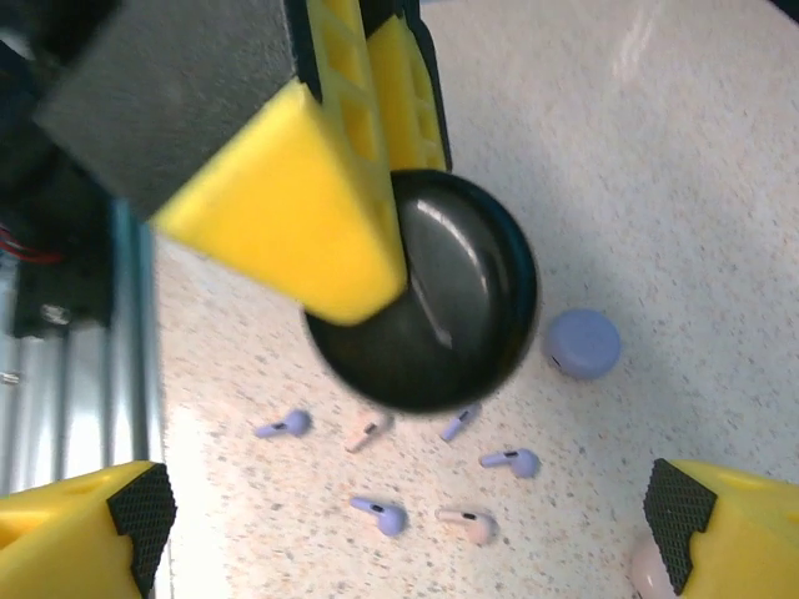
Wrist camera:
The side offset from the fingertips to the lavender disc case at <582, 343> works out to 0.118 metres to the right.
The lavender disc case at <582, 343> lies ahead of the gripper tips, along the gripper axis, by 0.212 metres.
